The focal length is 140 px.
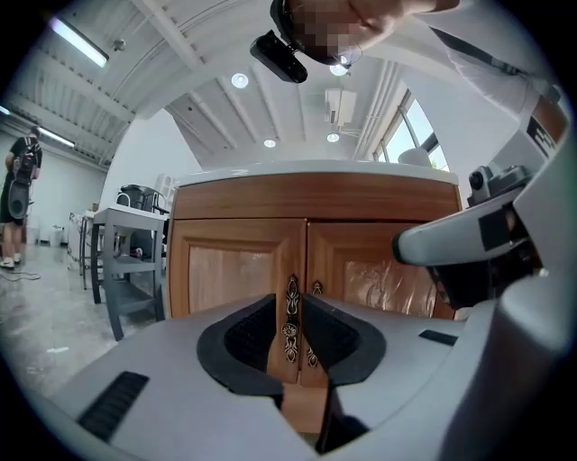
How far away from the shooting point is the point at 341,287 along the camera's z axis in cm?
18.8

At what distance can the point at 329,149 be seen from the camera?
6.720 m

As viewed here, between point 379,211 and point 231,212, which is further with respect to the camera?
point 231,212

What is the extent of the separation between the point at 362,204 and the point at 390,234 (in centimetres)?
6.4

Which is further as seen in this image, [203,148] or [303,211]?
[203,148]

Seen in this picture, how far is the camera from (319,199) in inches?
8.21

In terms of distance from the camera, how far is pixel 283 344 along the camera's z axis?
190 millimetres

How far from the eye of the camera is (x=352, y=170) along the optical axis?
20.4cm

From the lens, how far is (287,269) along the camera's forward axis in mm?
207

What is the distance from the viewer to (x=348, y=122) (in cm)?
494.9

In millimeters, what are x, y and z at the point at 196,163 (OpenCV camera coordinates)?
(-3252, -2338, 3926)

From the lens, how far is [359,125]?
194.48 inches

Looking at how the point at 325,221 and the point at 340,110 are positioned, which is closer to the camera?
the point at 325,221

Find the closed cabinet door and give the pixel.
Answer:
[231, 270]

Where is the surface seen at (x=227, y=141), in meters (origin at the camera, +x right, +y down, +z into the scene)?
(-3.721, -5.361, 6.965)

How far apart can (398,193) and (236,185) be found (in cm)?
28.5

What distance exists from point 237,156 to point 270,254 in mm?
9226

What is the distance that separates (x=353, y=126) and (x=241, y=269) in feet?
24.838
